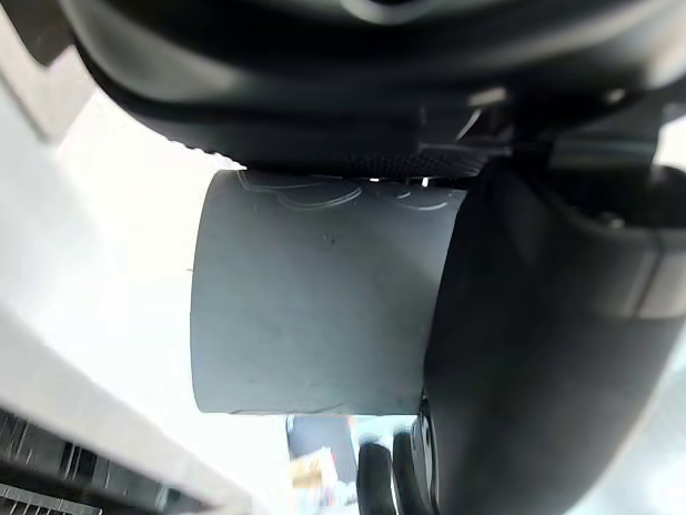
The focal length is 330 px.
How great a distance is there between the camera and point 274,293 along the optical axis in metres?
0.082

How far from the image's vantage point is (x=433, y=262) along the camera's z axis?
7.6 centimetres

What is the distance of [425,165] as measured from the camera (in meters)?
0.074

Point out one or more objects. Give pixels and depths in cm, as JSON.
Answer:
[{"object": "cup", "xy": [318, 306], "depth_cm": 8.2}]

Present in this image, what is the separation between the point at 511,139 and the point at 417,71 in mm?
19

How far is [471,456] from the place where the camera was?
0.200ft

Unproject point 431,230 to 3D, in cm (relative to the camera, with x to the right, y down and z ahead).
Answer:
(2.1, -0.6, 7.8)

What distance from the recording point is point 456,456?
6.4 centimetres

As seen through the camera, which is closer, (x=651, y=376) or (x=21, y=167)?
(x=651, y=376)

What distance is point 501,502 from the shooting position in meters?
0.060

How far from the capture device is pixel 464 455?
0.062m

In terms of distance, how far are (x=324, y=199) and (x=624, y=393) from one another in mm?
70

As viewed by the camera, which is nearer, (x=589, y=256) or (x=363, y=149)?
(x=589, y=256)

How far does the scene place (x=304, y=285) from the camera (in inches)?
3.24

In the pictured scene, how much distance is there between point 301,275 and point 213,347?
0.028 meters

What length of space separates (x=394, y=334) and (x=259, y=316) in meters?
0.033

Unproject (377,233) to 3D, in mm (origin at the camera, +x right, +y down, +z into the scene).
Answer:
(9, -6, 80)

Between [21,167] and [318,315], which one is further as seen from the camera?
[21,167]
